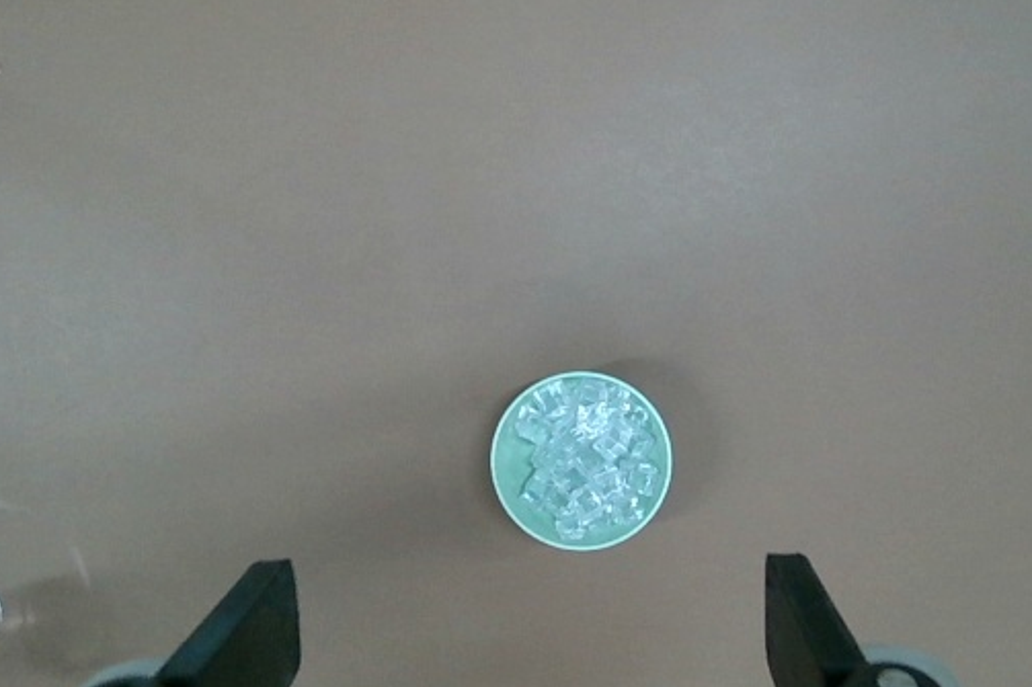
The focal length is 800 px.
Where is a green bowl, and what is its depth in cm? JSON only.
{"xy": [509, 454], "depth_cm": 59.8}
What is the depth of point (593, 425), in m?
0.596
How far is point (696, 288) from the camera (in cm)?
63.0
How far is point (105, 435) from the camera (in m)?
0.645
